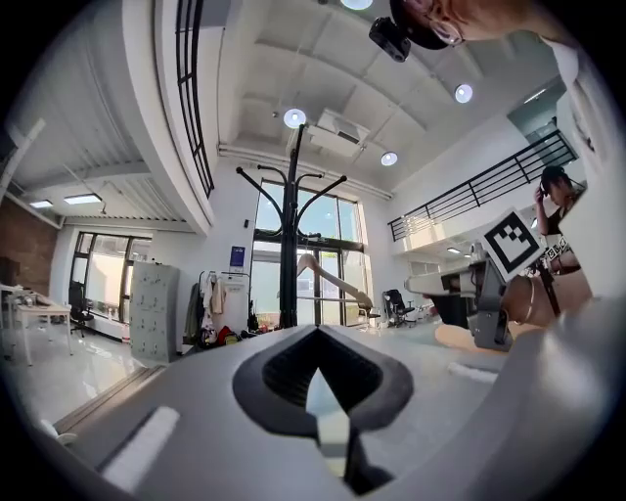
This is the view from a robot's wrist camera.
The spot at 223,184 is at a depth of 339.6 cm.
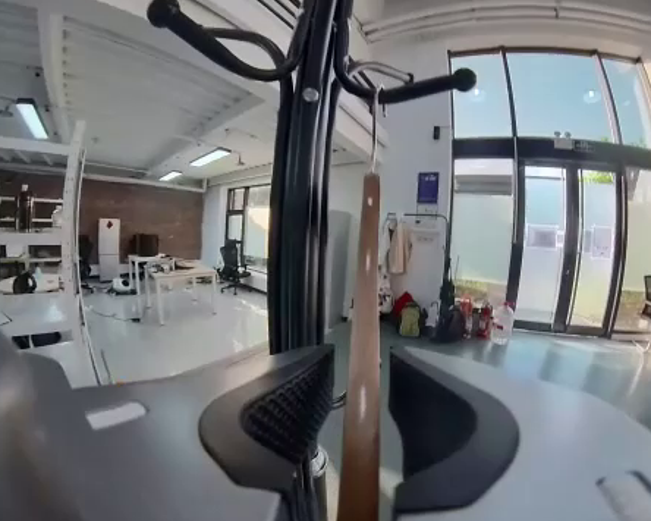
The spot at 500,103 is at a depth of 218.2 cm.
